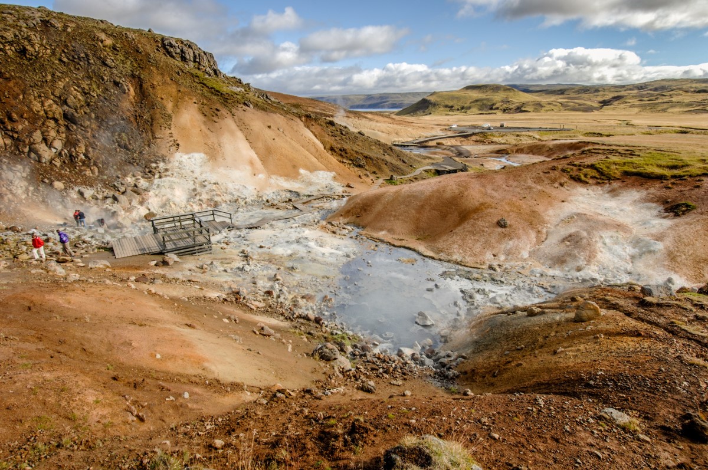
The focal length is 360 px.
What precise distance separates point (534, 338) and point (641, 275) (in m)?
11.1

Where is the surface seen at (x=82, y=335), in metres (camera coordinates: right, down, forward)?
(-7.83, 2.91, 10.41)

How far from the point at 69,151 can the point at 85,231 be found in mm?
9321

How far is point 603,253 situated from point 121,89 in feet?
143

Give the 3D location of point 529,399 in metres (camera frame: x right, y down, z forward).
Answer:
(4.79, 4.49, 9.84)

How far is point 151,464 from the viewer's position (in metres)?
6.52

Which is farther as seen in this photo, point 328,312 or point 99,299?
point 328,312

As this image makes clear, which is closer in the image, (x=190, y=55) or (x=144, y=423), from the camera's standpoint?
(x=144, y=423)

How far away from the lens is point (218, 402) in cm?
977

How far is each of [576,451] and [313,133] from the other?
4949 cm

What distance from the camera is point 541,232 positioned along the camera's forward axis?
25.6m

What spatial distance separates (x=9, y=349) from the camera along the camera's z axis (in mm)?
8789

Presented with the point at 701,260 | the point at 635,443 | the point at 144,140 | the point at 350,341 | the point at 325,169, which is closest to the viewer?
the point at 635,443

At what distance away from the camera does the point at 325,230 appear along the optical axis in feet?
98.2

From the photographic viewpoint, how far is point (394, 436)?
25.9ft

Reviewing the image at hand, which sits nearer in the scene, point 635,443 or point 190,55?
point 635,443

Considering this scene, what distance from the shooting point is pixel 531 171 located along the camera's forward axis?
3194 cm

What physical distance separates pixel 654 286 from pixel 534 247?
879 centimetres

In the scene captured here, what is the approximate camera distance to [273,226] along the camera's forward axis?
98.0 ft

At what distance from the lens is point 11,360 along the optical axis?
8.39m

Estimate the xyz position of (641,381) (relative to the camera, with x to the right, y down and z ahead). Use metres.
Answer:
(7.88, 4.03, 9.90)

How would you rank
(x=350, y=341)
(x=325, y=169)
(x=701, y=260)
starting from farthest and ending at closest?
(x=325, y=169), (x=701, y=260), (x=350, y=341)

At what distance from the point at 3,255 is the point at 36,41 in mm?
25278
